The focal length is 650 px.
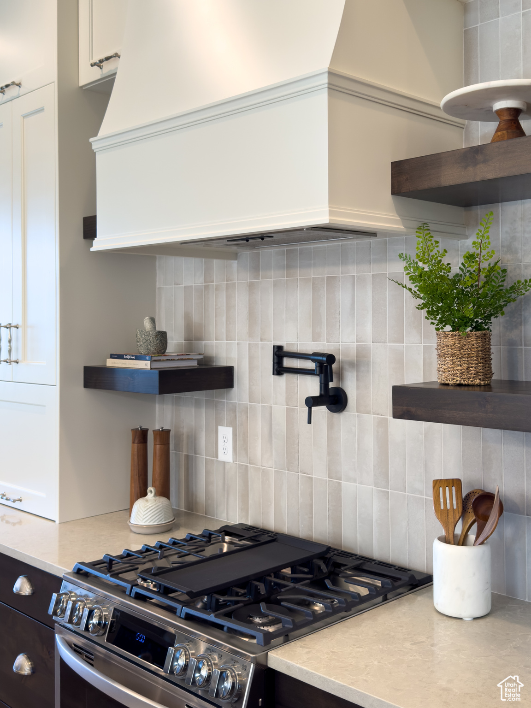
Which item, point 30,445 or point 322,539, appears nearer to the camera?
point 322,539

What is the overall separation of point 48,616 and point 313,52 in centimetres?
160

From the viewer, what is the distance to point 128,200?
1.82 meters

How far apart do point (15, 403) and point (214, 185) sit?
1.26 metres

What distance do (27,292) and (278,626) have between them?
1.50 metres

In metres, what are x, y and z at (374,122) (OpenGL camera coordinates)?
(0.24, 0.50, -1.41)

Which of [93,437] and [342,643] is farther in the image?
[93,437]

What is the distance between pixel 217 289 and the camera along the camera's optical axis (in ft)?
7.34

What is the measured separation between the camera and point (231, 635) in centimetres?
132

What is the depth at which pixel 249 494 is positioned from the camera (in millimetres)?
2131

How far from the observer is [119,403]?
7.73 ft

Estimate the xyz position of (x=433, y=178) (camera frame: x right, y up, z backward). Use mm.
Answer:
(354, 370, -1361)

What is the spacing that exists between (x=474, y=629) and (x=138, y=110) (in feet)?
5.01

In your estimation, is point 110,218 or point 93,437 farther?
point 93,437

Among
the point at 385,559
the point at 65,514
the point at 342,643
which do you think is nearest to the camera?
the point at 342,643

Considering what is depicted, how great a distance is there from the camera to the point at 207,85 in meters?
1.57

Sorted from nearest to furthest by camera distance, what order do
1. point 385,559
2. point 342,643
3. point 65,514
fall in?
point 342,643 < point 385,559 < point 65,514

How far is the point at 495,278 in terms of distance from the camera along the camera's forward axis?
55.2 inches

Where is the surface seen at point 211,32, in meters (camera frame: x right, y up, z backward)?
(-0.13, 0.79, -1.59)

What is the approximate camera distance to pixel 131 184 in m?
1.80

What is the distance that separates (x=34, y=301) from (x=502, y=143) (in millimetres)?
1639

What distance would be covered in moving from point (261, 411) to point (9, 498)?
40.4 inches

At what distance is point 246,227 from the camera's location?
1489 millimetres
